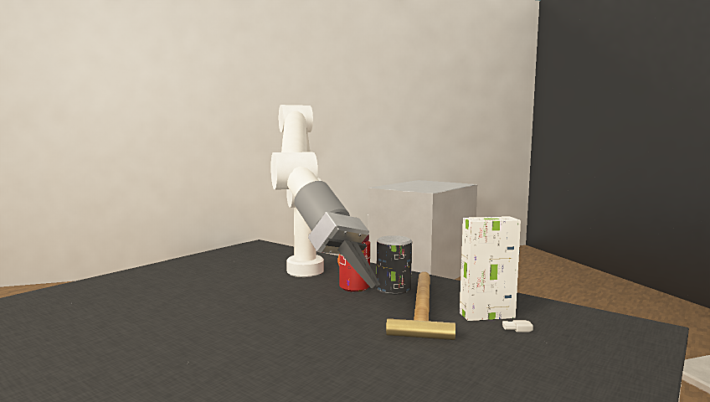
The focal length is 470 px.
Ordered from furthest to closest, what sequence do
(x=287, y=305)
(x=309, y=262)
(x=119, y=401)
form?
(x=309, y=262) > (x=287, y=305) > (x=119, y=401)

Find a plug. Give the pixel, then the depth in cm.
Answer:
(518, 326), 78.9 cm

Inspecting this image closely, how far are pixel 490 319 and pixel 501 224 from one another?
17.2 cm

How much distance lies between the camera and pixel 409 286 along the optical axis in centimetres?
98.8

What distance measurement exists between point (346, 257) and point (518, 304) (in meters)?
0.41

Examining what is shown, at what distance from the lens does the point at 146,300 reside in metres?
0.94

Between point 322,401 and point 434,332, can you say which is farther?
point 434,332

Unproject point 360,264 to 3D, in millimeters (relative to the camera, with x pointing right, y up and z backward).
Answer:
(8, -94, -699)

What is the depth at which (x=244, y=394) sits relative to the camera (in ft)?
1.97

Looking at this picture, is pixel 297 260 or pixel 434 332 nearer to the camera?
pixel 434 332

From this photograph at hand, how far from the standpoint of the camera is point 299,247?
43.16 inches

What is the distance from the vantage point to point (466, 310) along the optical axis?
0.84 meters

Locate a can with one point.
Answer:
(394, 264)

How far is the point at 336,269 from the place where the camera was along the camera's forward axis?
1.16 metres

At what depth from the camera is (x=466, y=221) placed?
83.3 centimetres

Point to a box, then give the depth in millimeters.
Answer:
(489,268), 830 millimeters

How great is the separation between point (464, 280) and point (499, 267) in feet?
0.22

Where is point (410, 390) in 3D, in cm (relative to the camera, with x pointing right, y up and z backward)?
(7.2, -24.5, -61.0)

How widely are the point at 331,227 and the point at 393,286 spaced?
31.4 centimetres

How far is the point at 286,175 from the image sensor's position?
0.82 meters

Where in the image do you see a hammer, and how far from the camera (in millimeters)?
(421, 318), 783 millimeters
